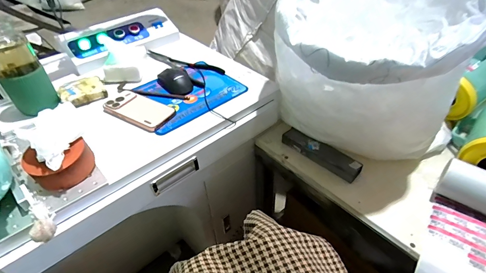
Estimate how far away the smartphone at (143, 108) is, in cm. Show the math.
Opposite edges: (108, 99), (166, 122)
Real span across the view: about 14.0 cm
Span in the image = sqrt((166 - 108)^2 + (122 - 99)^2) = 62 px
Focal length: about 290 px
Distance = focal length * real span / span in the image = 290 * 14.0 / 62 = 65.5 cm
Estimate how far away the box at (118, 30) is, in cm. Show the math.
Opposite edges: (67, 55), (169, 19)
Real span across the view: about 31.3 cm
Span in the image = sqrt((169 - 67)^2 + (55 - 19)^2) = 108 px
Distance = focal length * real span / span in the image = 290 * 31.3 / 108 = 84.0 cm
